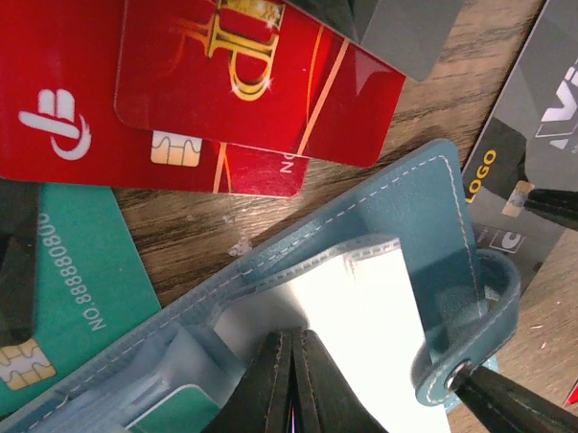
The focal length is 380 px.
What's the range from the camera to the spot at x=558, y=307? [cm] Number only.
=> 15.4
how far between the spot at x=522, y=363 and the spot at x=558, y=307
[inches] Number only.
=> 1.2
